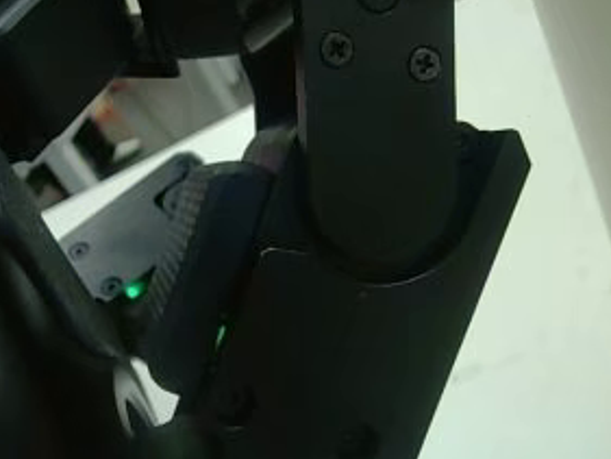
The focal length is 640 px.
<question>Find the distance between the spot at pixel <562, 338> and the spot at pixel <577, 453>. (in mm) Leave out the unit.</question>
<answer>50</answer>
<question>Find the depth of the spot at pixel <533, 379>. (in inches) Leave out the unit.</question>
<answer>9.7</answer>
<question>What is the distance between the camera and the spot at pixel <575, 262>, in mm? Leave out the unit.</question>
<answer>284</answer>
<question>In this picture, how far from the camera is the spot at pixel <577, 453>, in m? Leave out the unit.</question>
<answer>0.216</answer>
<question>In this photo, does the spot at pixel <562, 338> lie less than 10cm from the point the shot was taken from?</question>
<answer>no</answer>
